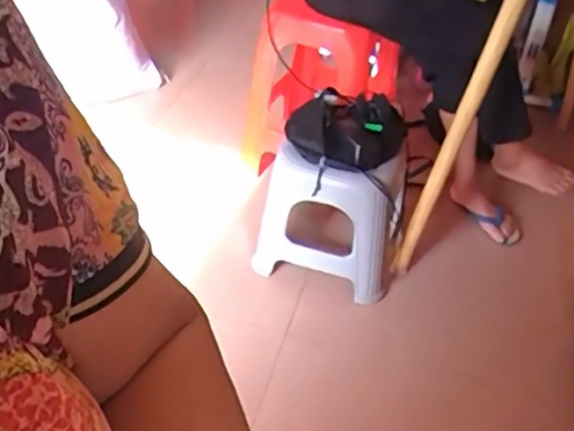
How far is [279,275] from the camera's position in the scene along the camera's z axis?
1475mm

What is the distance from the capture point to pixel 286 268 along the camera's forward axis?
1457 mm

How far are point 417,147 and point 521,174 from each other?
402 mm

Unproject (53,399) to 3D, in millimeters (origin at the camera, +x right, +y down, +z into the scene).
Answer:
(-78, 61, 217)

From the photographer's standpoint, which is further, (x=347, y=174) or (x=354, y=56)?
(x=354, y=56)

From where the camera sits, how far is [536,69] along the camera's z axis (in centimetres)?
222.7

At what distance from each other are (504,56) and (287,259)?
0.649 metres

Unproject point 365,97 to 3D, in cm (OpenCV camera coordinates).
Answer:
(17.3, -26.1, 141.0)

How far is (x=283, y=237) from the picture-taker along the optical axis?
1438mm

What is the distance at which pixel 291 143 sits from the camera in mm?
1355

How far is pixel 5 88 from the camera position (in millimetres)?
221

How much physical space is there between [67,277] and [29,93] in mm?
71

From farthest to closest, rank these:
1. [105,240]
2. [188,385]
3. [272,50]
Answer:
[272,50] → [188,385] → [105,240]

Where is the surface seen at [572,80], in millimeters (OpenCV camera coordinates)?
(899, -425, 1977)

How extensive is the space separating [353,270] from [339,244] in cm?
24.0

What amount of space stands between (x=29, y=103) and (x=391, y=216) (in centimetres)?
116.7

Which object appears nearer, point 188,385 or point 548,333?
point 188,385

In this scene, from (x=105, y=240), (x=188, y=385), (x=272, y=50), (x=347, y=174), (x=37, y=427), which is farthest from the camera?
(x=272, y=50)

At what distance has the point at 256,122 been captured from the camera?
1692mm

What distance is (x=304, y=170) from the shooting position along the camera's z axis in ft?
4.340

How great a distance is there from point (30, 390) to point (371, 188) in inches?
43.73

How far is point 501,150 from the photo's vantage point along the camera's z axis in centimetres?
170.1

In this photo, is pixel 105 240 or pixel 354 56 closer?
pixel 105 240
